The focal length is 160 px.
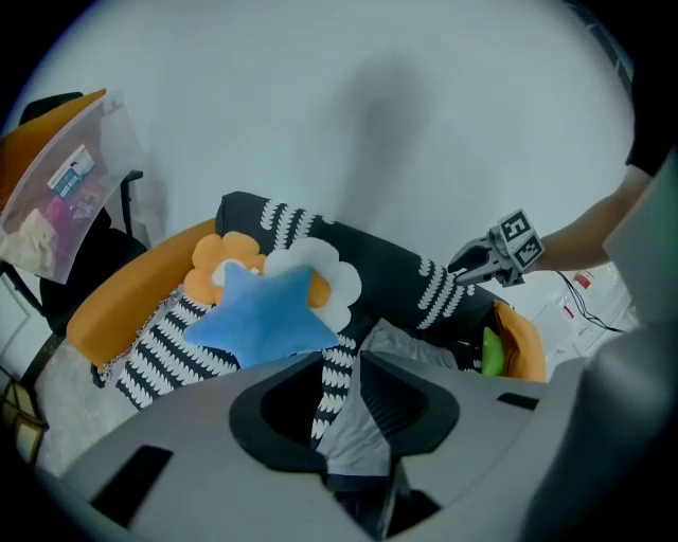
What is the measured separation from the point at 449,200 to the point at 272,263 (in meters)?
0.632

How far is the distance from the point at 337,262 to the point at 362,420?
45.3 cm

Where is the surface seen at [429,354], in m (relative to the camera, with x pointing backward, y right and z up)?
(-0.542, 0.358, -0.323)

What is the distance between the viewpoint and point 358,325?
565mm

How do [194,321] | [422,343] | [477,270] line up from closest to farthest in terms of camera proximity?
[477,270]
[194,321]
[422,343]

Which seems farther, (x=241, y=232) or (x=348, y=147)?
(x=241, y=232)

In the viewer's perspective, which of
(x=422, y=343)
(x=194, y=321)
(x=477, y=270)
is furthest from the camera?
(x=422, y=343)

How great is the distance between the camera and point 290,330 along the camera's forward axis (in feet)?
1.124

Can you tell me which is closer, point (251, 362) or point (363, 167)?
point (251, 362)

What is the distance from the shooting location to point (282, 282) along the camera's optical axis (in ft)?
1.282

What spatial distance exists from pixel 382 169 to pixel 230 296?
22.30 inches

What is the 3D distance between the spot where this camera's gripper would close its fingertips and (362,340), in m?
0.465

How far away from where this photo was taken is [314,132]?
1.340 ft

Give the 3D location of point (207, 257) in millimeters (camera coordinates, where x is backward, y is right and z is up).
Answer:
(-428, -422, 47)

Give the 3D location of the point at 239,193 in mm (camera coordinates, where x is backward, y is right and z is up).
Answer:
(-507, -369, 297)

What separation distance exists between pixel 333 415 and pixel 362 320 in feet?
1.120

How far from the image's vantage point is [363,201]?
512 mm

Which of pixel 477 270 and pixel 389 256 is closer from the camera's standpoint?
pixel 477 270

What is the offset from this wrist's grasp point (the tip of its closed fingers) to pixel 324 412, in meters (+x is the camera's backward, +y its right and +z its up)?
(-0.194, -0.041, -0.275)

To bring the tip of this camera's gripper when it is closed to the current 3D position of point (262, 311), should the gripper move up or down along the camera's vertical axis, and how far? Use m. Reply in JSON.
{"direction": "down", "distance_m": 0.033}

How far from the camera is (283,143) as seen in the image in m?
0.432

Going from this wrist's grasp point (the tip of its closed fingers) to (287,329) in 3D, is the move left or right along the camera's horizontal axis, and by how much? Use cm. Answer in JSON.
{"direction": "left", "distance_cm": 12.3}

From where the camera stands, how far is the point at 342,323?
516 millimetres

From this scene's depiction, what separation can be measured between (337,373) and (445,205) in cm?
63.9

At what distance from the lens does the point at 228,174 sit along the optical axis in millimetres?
494

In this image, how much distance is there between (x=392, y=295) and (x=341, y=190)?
42.3 cm

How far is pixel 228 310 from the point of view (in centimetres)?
31.1
